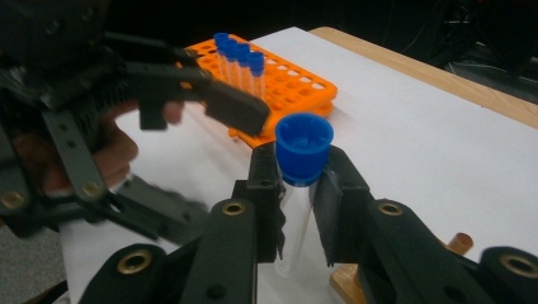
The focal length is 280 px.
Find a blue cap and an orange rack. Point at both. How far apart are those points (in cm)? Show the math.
Blue cap: at (303, 129), depth ~ 7.2 cm
Orange rack: at (300, 91), depth ~ 33.3 cm
Offset in the image plane ~ 7.3 cm
Depth offset = 33.3 - 7.2 = 26.1 cm
Distance = sqrt(offset in the image plane**2 + depth offset**2) = sqrt(7.3**2 + 26.1**2) = 27.1 cm
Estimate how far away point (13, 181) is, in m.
0.103
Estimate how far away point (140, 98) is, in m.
0.162
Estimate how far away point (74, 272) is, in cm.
23.1
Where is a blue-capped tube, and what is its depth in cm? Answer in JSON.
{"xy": [256, 57], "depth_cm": 25.5}
